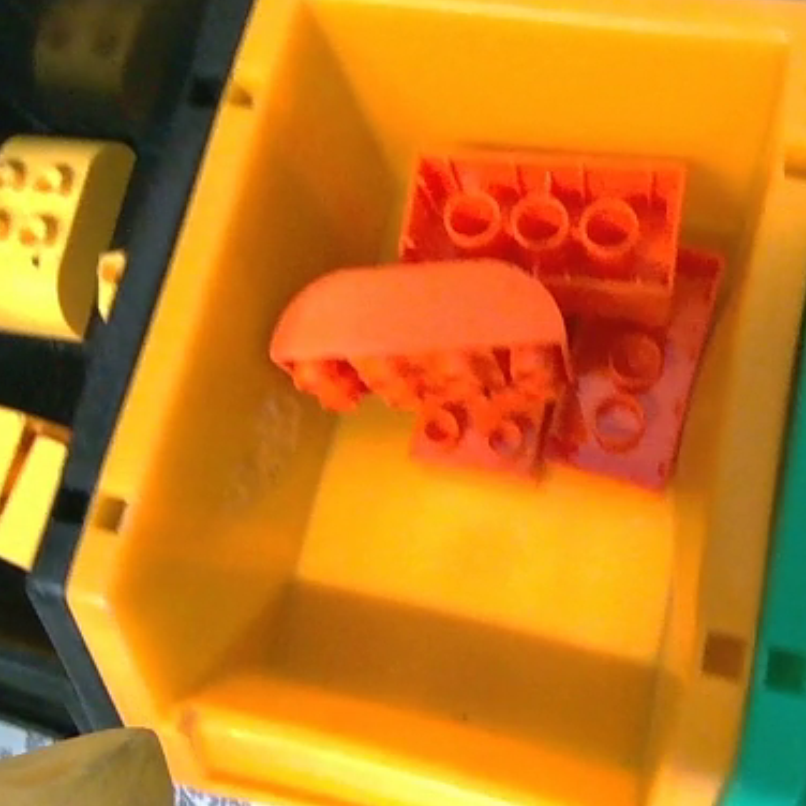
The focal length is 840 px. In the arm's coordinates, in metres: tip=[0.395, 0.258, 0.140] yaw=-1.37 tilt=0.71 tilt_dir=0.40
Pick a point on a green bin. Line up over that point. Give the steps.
Green bin: at (804, 468)
Where the gripper would land: (584, 707)
Error right in the picture ≈ 0.043 m
Error up in the picture ≈ 0.041 m
Picture right, in the arm's axes = (cos(yaw), sin(yaw)) = (cos(-1.37), sin(-1.37)) = (0.199, -0.980)
Picture up, in the arm's axes = (-sin(yaw), cos(yaw)) = (0.980, 0.199)
Move = error right · picture right + error up · picture up = 0.043 · (0.199, -0.980) + 0.041 · (0.980, 0.199) = (0.049, -0.034) m
New position = tip + move = (0.395, 0.258) + (0.049, -0.034) = (0.444, 0.224) m
Distance to move = √(0.049² + (-0.034)²) = 0.060 m
Lined up before the move (within 0.02 m)? 0.060 ≥ 0.02, so no
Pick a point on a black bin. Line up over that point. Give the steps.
Black bin: at (5, 371)
Where the gripper would land: (584, 707)
Error right in the picture ≈ -0.174 m
Error up in the picture ≈ 0.099 m
Picture right, in the arm's axes = (cos(yaw), sin(yaw)) = (cos(-1.37), sin(-1.37)) = (0.199, -0.980)
Picture up, in the arm's axes = (-sin(yaw), cos(yaw)) = (0.980, 0.199)
Move = error right · picture right + error up · picture up = -0.174 · (0.199, -0.980) + 0.099 · (0.980, 0.199) = (0.062, 0.190) m
New position = tip + move = (0.395, 0.258) + (0.062, 0.190) = (0.457, 0.448) m
Distance to move = √(0.062² + 0.190²) = 0.200 m
Lined up before the move (within 0.02 m)? 0.200 ≥ 0.02, so no
